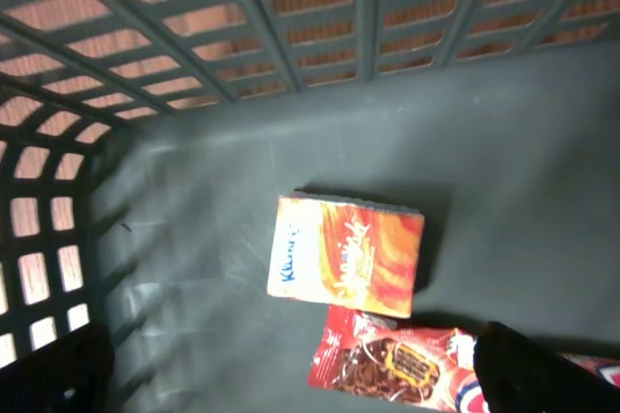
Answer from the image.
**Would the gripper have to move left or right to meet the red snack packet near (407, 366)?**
right

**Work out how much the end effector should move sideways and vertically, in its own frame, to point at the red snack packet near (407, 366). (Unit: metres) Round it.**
0.06 m to the right, 0.09 m down

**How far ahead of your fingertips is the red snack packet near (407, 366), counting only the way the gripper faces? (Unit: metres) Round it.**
approx. 0.07 m

